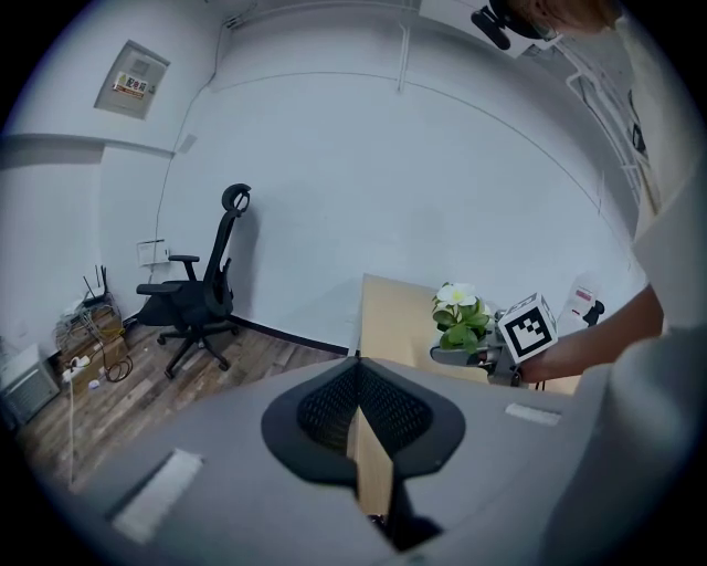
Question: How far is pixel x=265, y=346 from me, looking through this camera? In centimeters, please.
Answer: Around 117.6 centimeters.

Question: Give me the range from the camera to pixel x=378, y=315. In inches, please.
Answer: The camera is 21.9 inches from pixel x=378, y=315.

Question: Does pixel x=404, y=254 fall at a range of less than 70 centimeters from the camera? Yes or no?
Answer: No.

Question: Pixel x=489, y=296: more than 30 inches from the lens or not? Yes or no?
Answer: Yes.

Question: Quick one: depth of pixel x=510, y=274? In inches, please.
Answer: Depth: 39.5 inches.

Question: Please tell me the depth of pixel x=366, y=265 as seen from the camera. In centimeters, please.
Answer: Somewhere near 107.2 centimeters.

